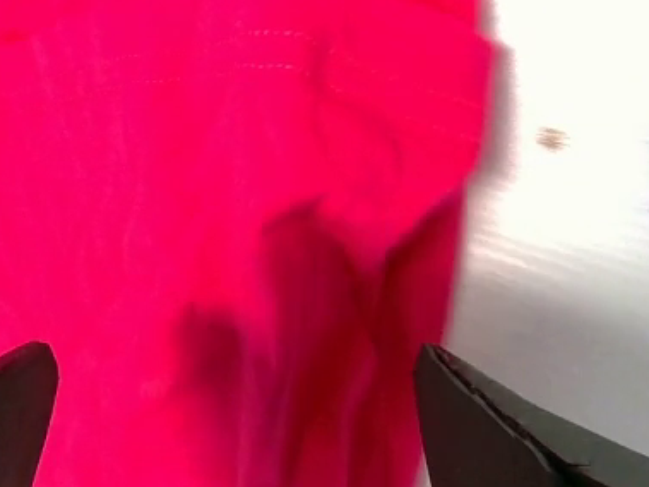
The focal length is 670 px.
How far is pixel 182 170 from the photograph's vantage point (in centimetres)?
20.2

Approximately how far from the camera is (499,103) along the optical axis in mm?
165

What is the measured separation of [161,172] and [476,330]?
103 millimetres

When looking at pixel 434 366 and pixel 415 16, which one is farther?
pixel 415 16

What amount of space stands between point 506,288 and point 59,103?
154 mm

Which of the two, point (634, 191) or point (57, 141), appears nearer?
point (634, 191)

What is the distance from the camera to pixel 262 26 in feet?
0.572

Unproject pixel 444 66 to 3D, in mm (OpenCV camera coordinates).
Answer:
(28, -42, 166)

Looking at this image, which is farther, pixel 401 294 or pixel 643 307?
pixel 401 294

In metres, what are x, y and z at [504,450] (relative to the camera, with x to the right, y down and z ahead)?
(0.026, 0.030, 0.098)

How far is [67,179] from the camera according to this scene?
22.6cm

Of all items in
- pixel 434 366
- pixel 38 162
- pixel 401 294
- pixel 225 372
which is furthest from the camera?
pixel 38 162

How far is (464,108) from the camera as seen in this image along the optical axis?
0.166 m

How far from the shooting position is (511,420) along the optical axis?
101mm

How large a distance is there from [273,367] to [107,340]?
76 mm

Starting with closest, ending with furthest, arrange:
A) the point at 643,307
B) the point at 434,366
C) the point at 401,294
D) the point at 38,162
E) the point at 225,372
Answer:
the point at 434,366, the point at 643,307, the point at 401,294, the point at 225,372, the point at 38,162

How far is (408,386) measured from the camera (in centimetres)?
18.9

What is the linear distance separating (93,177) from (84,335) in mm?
57

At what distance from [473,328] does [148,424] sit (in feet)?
0.361

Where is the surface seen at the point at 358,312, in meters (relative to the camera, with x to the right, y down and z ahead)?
(0.009, 0.019, 0.184)

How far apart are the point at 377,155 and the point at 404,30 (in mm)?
30

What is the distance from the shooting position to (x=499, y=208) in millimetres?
170

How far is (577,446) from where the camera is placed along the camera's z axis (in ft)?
0.299
